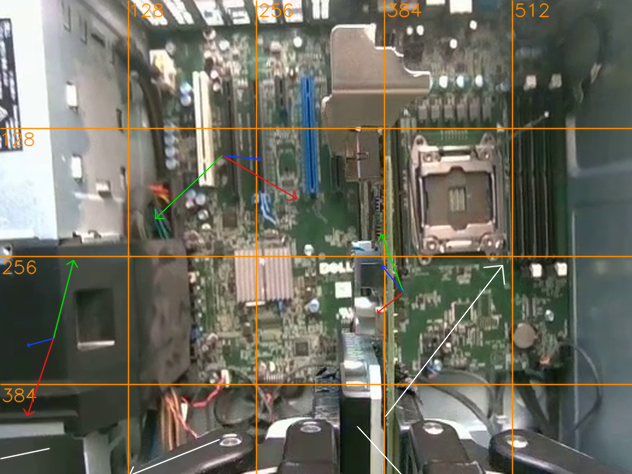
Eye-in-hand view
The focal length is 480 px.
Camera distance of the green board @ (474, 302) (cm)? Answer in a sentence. The camera depth at the green board @ (474, 302) is 39 centimetres.
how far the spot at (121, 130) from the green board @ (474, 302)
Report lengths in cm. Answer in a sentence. In the real scene, the spot at (121, 130) and the green board @ (474, 302) are separated by 30 centimetres, point to point.
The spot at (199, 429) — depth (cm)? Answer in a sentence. The estimated depth of the spot at (199, 429) from the camera is 38 centimetres.
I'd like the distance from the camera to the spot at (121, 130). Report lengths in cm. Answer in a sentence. From the look of it, the spot at (121, 130) is 33 centimetres from the camera.
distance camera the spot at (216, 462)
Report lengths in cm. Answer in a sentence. The camera sees the spot at (216, 462) at a depth of 9 centimetres.
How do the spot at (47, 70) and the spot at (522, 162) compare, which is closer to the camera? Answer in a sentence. Between the spot at (47, 70) and the spot at (522, 162), the lens is nearest to the spot at (47, 70).
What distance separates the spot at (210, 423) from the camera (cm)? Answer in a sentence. Measured from the camera, the spot at (210, 423) is 38 centimetres away.
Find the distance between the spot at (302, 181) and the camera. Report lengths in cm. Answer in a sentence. Seen from the camera, the spot at (302, 181) lies at a depth of 39 centimetres.
